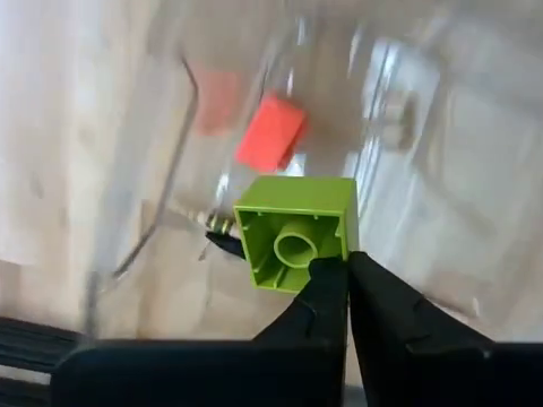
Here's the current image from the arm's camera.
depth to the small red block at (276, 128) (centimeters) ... 18.8
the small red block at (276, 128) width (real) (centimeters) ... 2.5
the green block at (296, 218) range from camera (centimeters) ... 10.7
